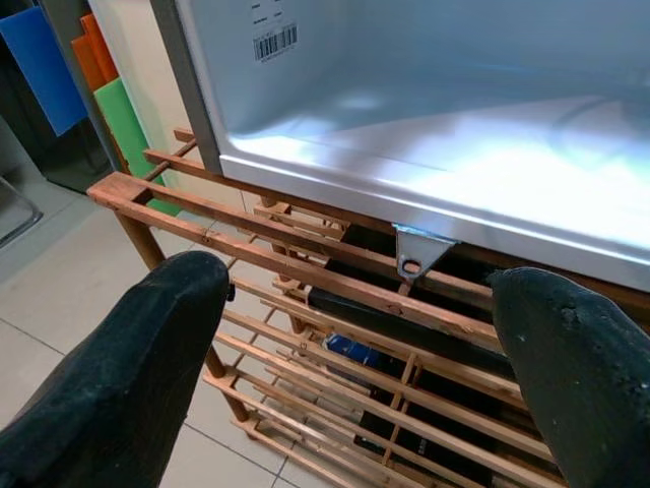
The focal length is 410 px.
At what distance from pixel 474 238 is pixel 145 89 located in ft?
3.193

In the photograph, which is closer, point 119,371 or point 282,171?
point 119,371

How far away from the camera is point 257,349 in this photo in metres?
0.475

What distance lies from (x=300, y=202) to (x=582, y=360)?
284 millimetres

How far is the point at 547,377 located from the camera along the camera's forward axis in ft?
0.259

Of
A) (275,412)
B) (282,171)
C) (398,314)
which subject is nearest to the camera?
(398,314)

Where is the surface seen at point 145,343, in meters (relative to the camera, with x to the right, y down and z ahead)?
(-0.028, 0.016, 0.063)

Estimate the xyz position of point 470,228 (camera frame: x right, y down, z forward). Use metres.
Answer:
(0.096, -0.006, 0.269)

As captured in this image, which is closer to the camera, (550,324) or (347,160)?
(550,324)

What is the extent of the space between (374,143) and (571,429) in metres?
0.273

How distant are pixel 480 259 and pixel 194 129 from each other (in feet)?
0.810

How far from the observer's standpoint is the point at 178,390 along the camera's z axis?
75 millimetres

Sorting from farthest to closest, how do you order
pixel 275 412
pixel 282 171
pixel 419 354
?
pixel 275 412 > pixel 419 354 > pixel 282 171

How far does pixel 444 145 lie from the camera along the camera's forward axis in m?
0.312

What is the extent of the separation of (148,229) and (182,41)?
0.665ft

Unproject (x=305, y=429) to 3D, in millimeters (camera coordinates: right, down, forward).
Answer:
(-28, 277, 589)

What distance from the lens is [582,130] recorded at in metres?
0.309

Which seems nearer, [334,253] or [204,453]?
[334,253]

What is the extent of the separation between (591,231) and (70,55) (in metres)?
1.072

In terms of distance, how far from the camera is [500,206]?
0.849 feet

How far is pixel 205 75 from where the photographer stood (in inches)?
11.99

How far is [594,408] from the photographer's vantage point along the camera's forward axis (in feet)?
0.213

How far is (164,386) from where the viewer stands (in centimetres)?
6.8
